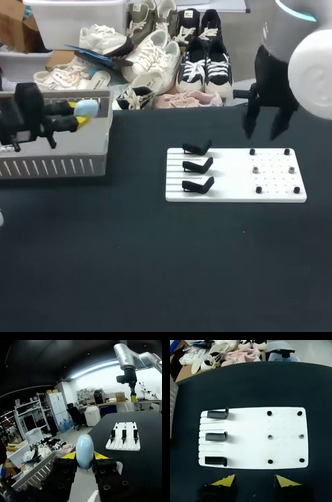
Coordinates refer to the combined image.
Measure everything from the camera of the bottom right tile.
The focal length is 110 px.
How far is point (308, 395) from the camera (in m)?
0.285
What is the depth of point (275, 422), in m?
0.276
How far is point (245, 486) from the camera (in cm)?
27.0
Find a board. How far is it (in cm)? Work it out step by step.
Position in the image: (264, 437)
Opposite edges: (253, 407), (253, 468)
Apparent span = 468 - 407 = 61 px
Physical span ≈ 15.8 cm
Depth = focal length · physical span / apparent span = 110 · 15.8 / 61 = 28.5 cm
